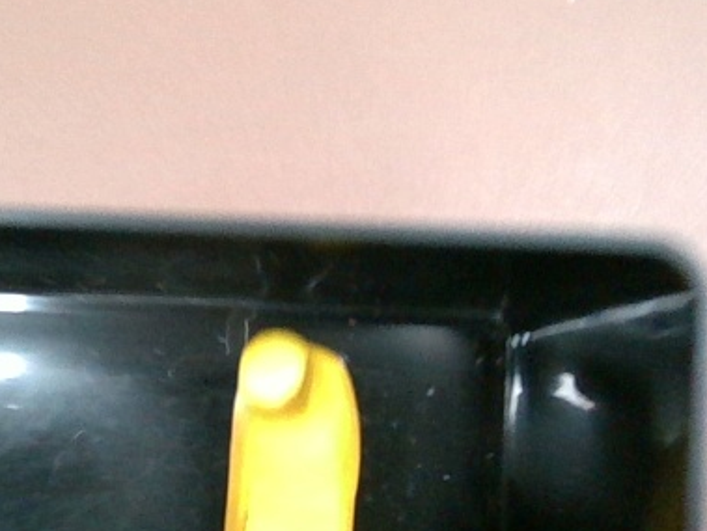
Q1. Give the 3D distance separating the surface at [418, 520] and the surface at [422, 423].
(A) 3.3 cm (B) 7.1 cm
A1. (A) 3.3 cm

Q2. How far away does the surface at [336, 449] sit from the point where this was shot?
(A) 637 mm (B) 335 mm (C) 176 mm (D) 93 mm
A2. (C) 176 mm

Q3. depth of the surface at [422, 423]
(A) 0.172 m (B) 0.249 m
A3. (B) 0.249 m

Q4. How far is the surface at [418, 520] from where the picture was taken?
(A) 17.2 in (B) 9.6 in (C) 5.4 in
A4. (B) 9.6 in

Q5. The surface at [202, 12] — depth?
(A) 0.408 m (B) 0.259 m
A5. (B) 0.259 m

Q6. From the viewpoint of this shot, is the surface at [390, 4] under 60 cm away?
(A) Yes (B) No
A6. (A) Yes

